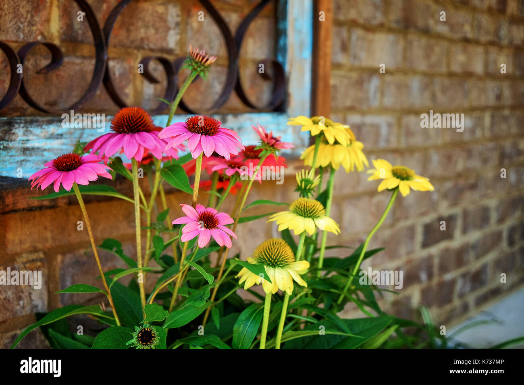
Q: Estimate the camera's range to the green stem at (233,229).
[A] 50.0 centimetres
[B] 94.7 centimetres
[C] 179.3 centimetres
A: [B]
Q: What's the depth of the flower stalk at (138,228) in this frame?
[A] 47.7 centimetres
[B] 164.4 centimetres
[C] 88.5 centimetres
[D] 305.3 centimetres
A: [C]
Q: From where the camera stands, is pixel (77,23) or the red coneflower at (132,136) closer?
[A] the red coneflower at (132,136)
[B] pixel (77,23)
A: [A]
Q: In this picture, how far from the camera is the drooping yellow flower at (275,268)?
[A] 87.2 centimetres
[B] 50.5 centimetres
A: [A]
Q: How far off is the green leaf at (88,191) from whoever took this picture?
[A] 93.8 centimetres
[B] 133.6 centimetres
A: [A]
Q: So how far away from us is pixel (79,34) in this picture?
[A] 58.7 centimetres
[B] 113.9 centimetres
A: [B]
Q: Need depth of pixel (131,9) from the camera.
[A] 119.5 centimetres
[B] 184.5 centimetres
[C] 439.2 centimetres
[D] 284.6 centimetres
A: [A]
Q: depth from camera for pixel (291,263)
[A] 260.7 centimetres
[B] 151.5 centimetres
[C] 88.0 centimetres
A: [C]
